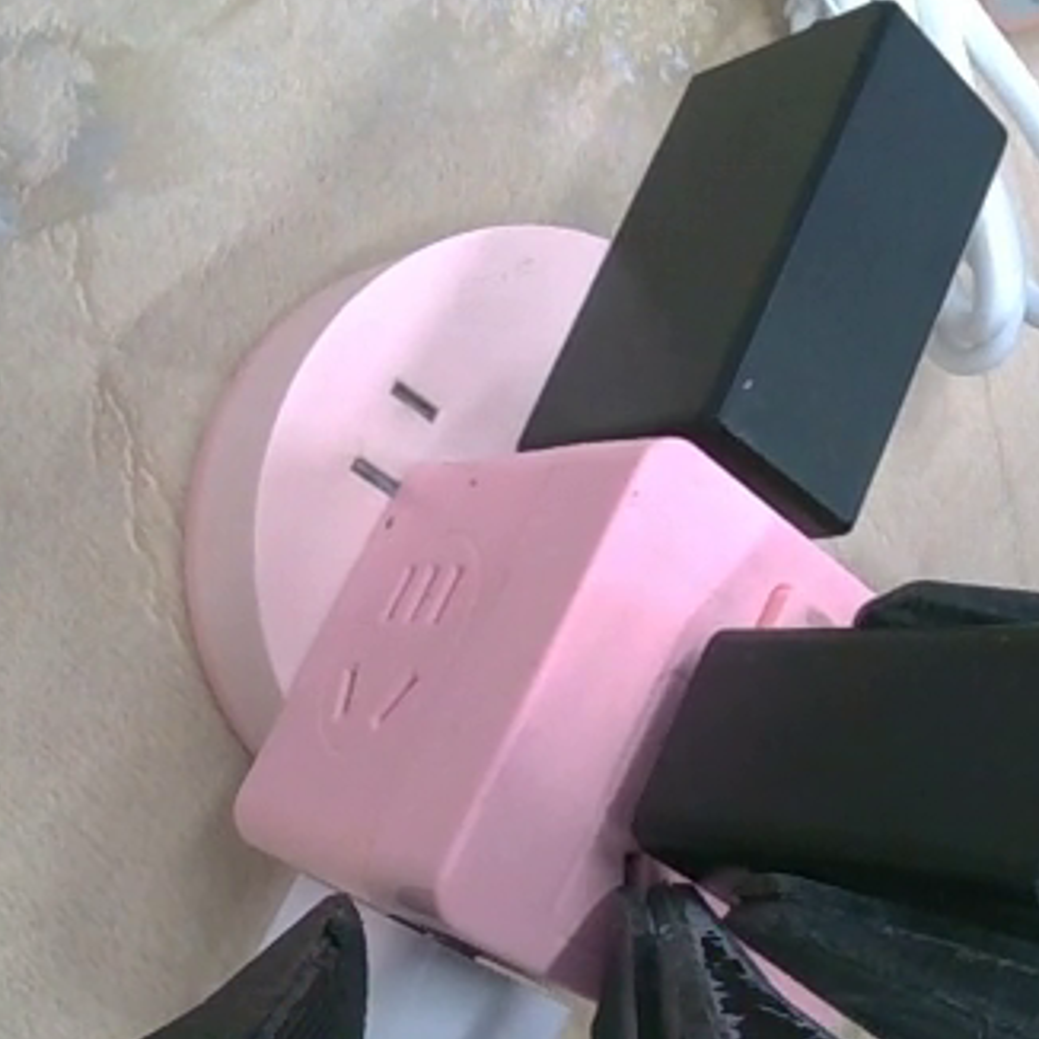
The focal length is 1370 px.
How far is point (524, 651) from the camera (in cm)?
14.5
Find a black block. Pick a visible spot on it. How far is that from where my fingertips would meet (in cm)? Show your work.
Where the fingertips would meet: at (508, 906), depth ≈ 14.8 cm
Black block: at (763, 304), depth ≈ 17.3 cm
Forward = object depth − fingertip depth = 17.3 − 14.8 = 2.5 cm
Right of the fingertips ≈ 3.1 cm
Down from the fingertips ≈ -7.2 cm
Total distance = √(forward² + right² + down²) = √(2.5² + 3.1² + (-7.2)²) = 8.2 cm
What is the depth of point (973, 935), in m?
0.113
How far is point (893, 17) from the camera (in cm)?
18.2
